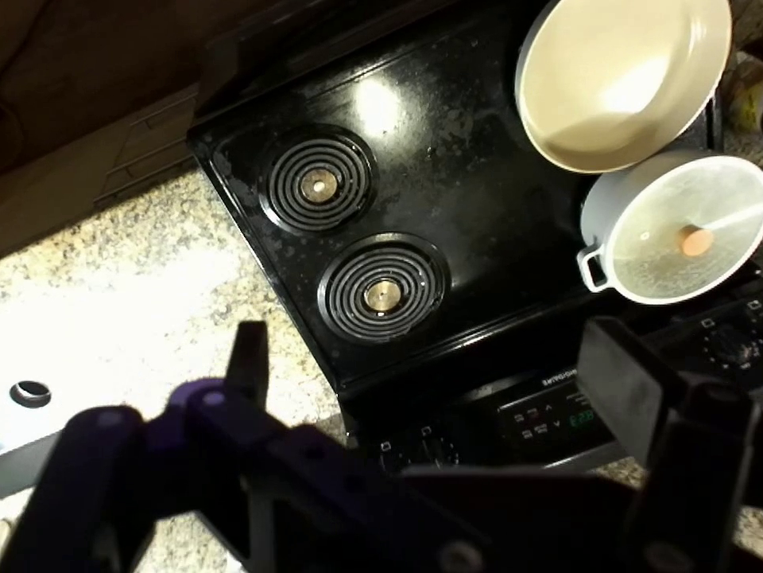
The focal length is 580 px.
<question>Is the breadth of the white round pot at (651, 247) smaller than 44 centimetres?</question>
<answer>yes</answer>
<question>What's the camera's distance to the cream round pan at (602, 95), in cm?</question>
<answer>85.2 centimetres</answer>
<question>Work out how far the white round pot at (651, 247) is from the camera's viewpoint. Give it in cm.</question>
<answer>92.8 centimetres</answer>
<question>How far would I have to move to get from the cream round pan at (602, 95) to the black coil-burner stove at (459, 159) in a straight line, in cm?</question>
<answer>22.3 centimetres</answer>
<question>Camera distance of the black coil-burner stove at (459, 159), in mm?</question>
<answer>873 millimetres</answer>
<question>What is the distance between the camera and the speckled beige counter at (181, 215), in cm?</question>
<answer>93.1 centimetres</answer>
